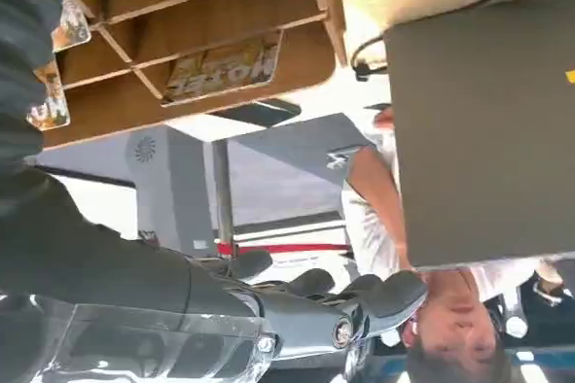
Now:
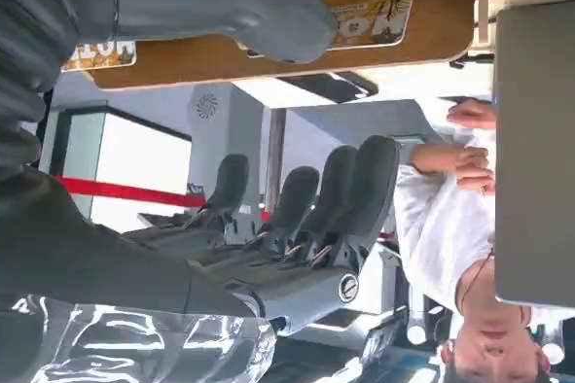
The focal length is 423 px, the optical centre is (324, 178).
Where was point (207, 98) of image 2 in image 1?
[145, 142]
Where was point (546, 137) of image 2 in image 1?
[435, 130]
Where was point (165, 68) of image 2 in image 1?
[97, 122]
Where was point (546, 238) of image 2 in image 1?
[445, 212]
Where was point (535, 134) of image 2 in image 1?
[427, 129]
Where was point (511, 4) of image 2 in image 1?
[394, 22]
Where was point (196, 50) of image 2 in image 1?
[121, 103]
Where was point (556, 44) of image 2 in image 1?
[434, 51]
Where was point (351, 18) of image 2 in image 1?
[236, 66]
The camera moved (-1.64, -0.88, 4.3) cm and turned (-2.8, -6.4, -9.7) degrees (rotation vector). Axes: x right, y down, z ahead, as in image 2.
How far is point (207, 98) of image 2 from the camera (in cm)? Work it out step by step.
In image 1: (145, 142)
Lens distortion: small
Corrected for the turn = (145, 142) rotated by (2.8, 6.4, 9.7) degrees = (207, 98)
Disparity in x = 207 - 207 = 0 px, too small to triangulate
Depth ~ 149.3 cm
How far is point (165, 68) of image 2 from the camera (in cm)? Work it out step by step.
In image 1: (97, 122)
Lens distortion: small
Corrected for the turn = (97, 122) rotated by (2.8, 6.4, 9.7) degrees = (166, 72)
Disparity in y = 72 - 68 = 4 px, too small to triangulate
Depth ~ 20.6 cm
